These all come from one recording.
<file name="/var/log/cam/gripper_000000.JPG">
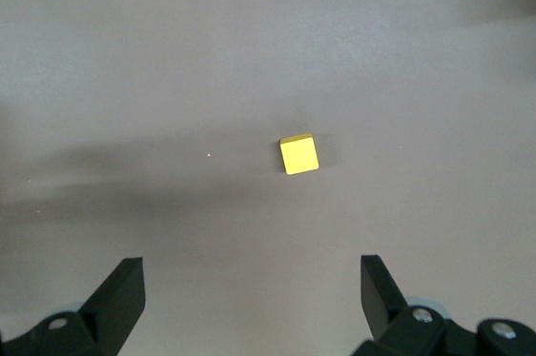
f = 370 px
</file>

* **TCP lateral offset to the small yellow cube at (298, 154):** right by 4.7 centimetres
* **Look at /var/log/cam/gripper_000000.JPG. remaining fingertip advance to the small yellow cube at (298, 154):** 38.8 centimetres
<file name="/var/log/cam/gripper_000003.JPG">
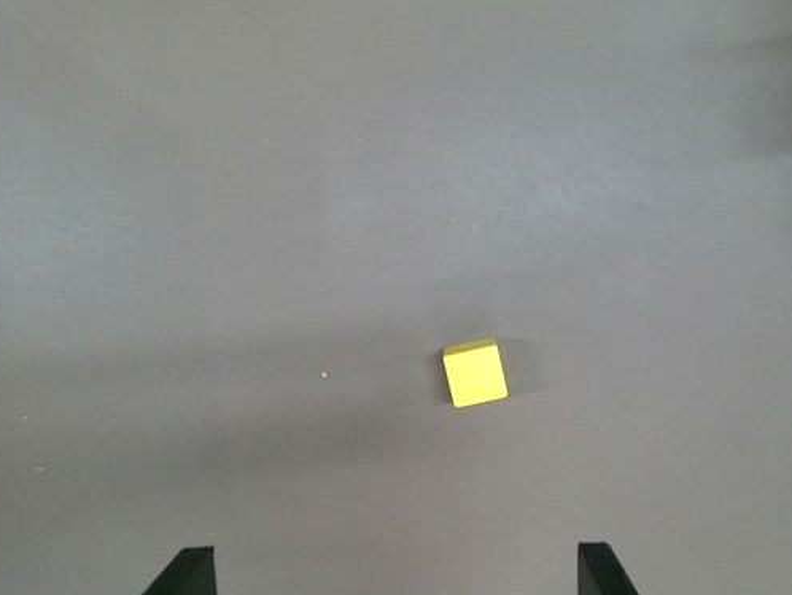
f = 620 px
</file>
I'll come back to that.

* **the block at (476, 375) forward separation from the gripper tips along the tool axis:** 38.8 centimetres
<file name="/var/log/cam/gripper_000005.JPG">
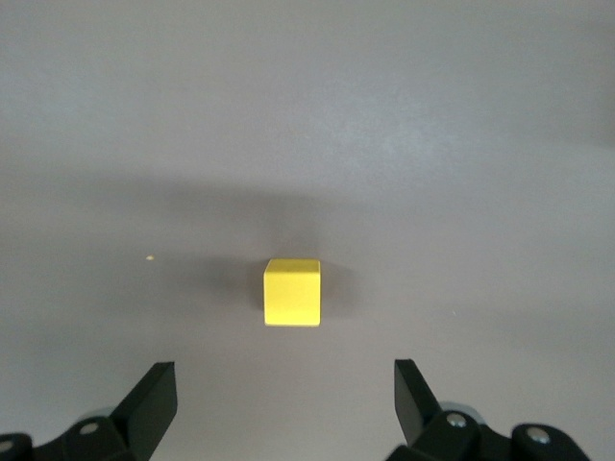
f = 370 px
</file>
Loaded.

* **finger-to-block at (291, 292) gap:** 15.0 centimetres
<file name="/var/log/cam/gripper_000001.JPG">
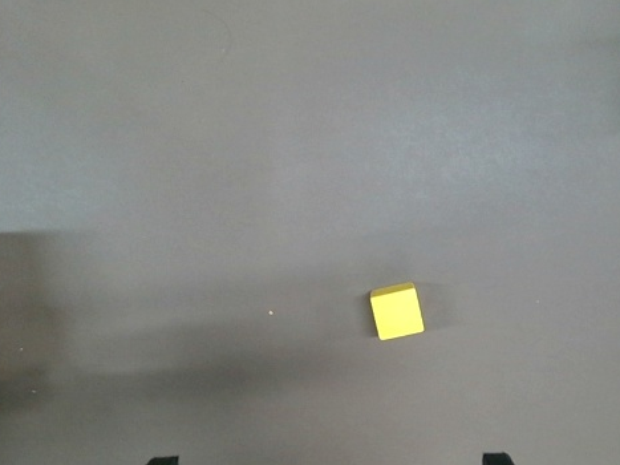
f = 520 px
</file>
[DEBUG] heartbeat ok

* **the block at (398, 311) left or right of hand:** right
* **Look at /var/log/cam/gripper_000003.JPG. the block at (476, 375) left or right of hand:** right
